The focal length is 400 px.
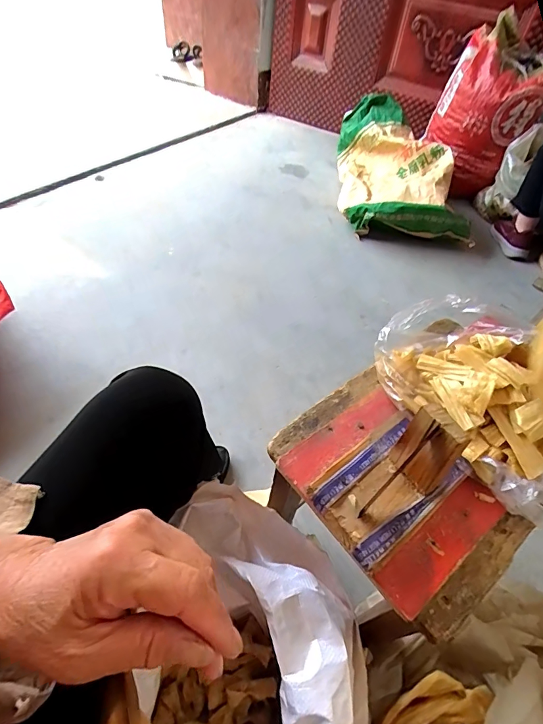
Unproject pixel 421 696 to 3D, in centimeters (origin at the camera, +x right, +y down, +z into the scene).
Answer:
(17.3, 38.7, 45.9)

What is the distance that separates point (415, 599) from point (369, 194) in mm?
1467

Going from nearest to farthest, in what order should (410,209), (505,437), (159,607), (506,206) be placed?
(159,607) < (505,437) < (410,209) < (506,206)

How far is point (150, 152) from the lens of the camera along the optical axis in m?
1.824

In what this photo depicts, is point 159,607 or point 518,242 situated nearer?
point 159,607

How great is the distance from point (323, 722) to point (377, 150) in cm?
183.2

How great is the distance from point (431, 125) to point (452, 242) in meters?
0.576

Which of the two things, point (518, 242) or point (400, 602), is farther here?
point (518, 242)

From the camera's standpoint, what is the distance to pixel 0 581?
203 mm

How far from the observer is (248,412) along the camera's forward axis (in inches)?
38.47

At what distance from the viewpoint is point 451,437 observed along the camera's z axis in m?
0.317

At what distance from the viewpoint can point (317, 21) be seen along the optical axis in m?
2.009

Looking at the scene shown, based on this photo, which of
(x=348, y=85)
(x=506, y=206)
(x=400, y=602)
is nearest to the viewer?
(x=400, y=602)

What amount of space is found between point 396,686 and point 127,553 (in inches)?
17.70

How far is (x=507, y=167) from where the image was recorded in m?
1.470

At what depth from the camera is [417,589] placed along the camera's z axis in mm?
328

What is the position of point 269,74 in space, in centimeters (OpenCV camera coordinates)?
(-0.9, -160.0, 220.7)

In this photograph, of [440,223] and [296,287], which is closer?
[296,287]

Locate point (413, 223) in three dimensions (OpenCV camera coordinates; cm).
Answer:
(50.5, -49.3, 140.7)

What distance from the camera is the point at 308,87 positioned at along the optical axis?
2228 mm

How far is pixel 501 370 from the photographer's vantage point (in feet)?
1.321

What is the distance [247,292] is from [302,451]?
90.7 centimetres

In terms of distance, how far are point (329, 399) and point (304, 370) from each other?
1.971ft
